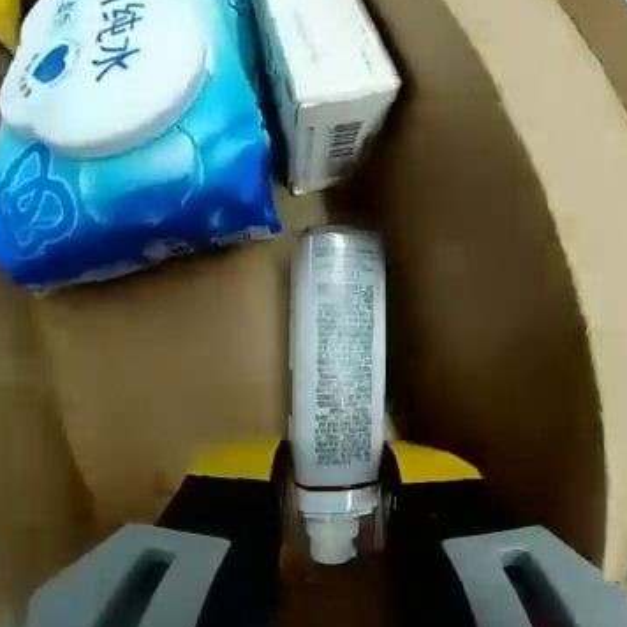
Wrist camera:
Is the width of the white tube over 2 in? No
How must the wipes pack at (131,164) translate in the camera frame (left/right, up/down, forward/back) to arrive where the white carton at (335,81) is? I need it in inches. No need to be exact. 2 in right, 1 in up, 0 in back
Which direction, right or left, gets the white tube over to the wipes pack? Left
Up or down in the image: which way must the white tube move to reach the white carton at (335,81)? Up
